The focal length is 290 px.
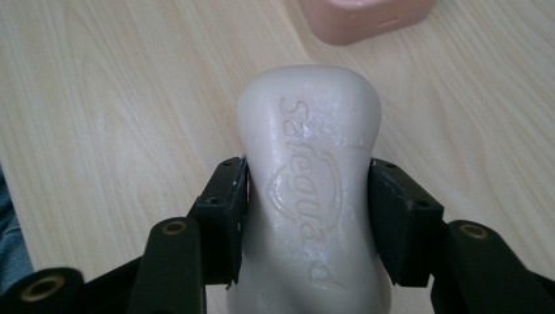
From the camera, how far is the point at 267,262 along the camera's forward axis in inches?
2.95

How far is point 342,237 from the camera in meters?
0.074

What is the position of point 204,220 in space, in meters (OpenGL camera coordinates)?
(-0.017, -0.015, -0.069)

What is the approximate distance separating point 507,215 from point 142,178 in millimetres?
216

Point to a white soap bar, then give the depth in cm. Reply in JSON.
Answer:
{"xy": [310, 177], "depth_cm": 7.7}

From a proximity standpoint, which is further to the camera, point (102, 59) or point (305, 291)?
point (102, 59)

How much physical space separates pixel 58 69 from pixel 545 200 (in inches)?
12.24

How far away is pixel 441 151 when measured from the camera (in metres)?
0.173

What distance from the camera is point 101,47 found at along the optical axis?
18.5 centimetres

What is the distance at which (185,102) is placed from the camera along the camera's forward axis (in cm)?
17.7

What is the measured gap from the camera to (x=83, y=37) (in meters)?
0.186

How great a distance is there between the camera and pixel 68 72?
181mm

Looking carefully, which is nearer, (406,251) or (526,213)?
(406,251)

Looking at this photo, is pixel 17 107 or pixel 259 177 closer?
pixel 259 177

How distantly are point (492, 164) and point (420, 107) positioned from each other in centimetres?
5.4

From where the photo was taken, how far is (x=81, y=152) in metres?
0.170

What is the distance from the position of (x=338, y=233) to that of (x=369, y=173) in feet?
0.075

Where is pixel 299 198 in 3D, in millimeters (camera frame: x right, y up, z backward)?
(6, -11, -76)
